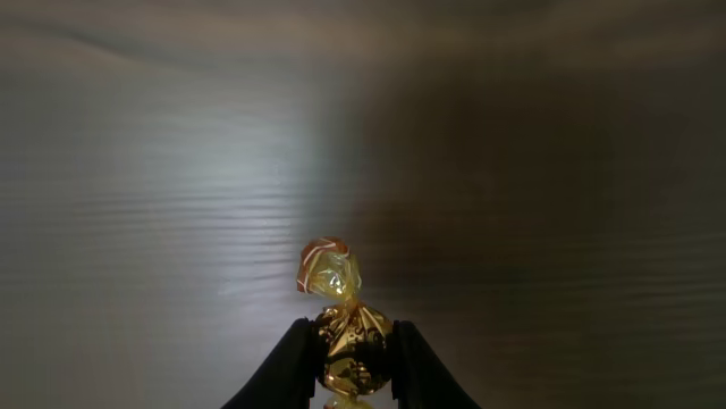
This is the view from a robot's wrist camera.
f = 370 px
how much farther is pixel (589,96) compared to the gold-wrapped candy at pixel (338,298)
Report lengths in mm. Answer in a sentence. Pixel (589,96) sits 50 millimetres further back.
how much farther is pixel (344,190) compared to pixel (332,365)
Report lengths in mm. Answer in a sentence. Pixel (344,190) sits 58 millimetres further back.
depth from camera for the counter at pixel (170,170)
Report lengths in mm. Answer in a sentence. Its depth is about 139 millimetres.
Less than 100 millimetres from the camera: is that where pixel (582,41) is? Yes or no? No.
